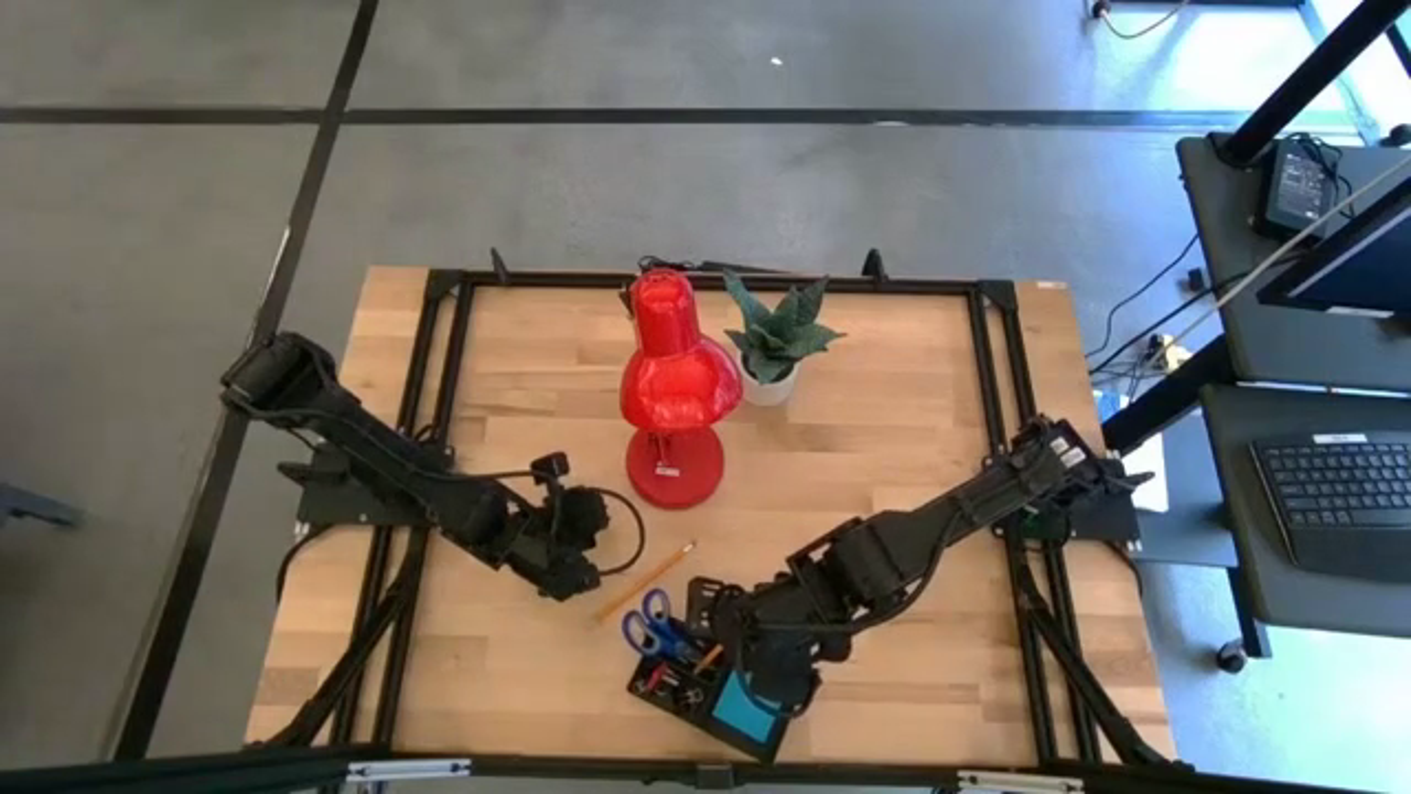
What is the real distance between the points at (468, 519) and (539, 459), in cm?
17.7
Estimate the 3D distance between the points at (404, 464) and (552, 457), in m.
0.218
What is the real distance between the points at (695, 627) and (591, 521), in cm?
23.2
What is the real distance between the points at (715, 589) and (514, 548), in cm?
23.6
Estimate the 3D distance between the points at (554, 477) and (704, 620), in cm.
32.0
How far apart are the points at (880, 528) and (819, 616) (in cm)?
9.0
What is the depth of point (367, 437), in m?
0.694
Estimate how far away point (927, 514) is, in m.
0.596
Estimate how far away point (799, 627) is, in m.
0.587
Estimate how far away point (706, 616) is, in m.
0.675
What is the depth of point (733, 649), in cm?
60.1
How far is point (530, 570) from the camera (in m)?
0.769
